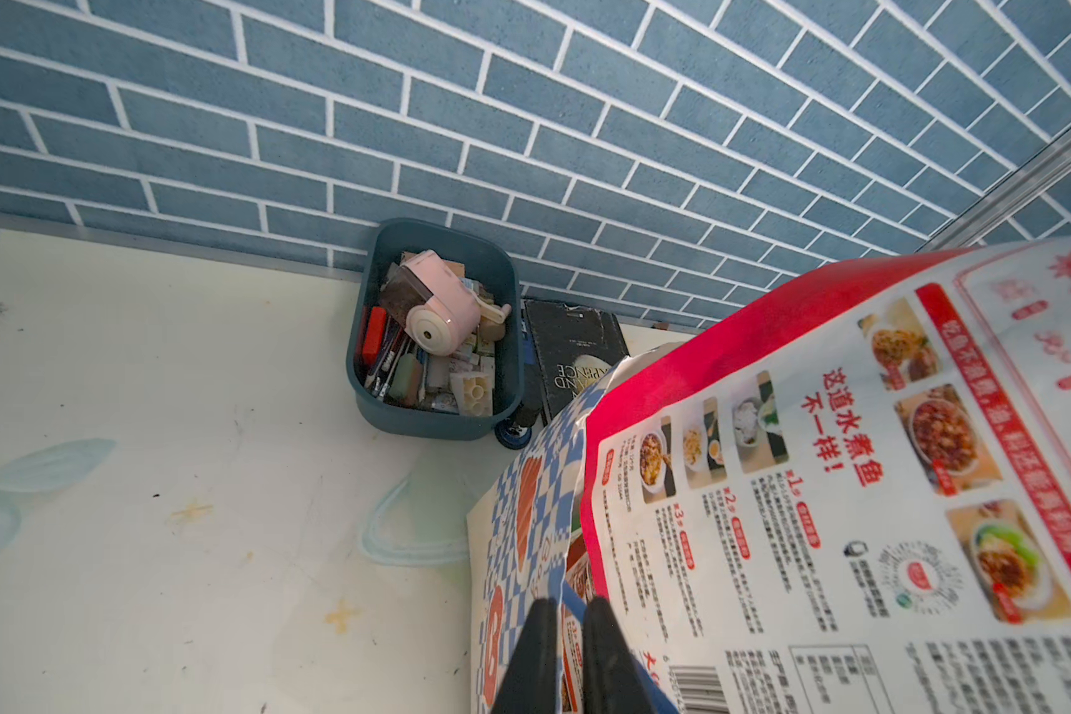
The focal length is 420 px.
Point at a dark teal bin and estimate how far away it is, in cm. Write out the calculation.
Location: (402, 236)
Opposite edges: (424, 437), (456, 231)
Apparent size = √((456 − 424)² + (437 − 231)²) = 208 px
True size ≈ 24.0 cm
Distance from the camera = focal length × true size / apparent size = 420 × 24.0 / 208 = 48.5 cm
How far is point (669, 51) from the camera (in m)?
0.398
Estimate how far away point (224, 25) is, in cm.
32.5
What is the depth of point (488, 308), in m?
0.475
